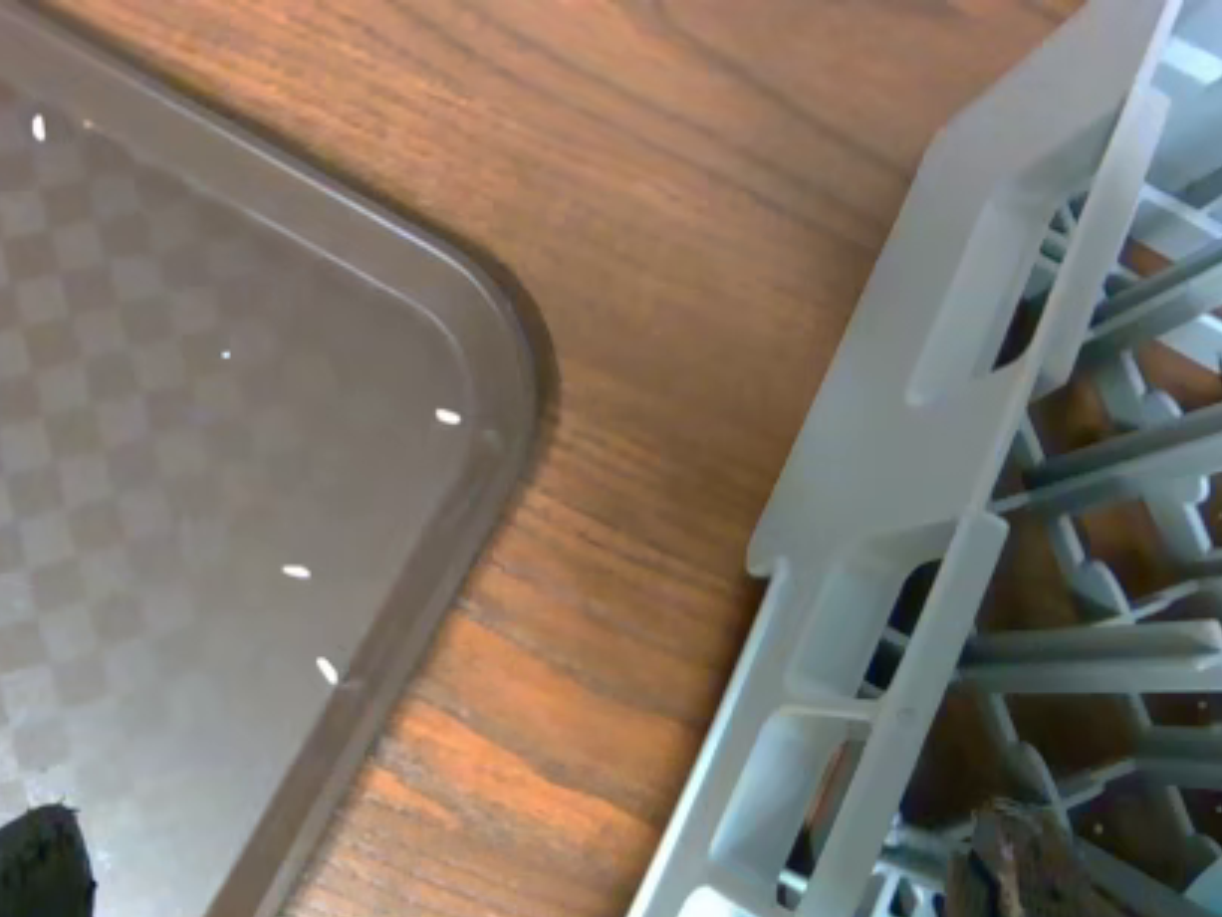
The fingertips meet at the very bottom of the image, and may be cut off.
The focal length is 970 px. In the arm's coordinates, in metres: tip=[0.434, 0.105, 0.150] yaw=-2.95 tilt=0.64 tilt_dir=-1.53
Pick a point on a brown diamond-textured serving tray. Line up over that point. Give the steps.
Brown diamond-textured serving tray: at (49, 404)
Going straight down, the gripper lands at: (443, 792)
Error right in the image ≈ -0.103 m
Error up in the image ≈ 0.097 m
Image right, in the arm's axes = (cos(yaw), sin(yaw)) = (cos(-2.95), sin(-2.95)) = (-0.982, -0.190)
Image up, in the arm's axes = (-sin(yaw), cos(yaw)) = (0.190, -0.982)
Move = error right * image right + error up * image up = -0.103 * (-0.982, -0.190) + 0.097 * (0.190, -0.982) = (0.120, -0.076) m
Goal = tip + move = (0.434, 0.105) + (0.120, -0.076) = (0.554, 0.029) m
Distance to move = sqrt(0.120^2 + (-0.076)^2) = 0.142 m
Already lined up (within 0.02 m)? 0.142 >= 0.02, so no
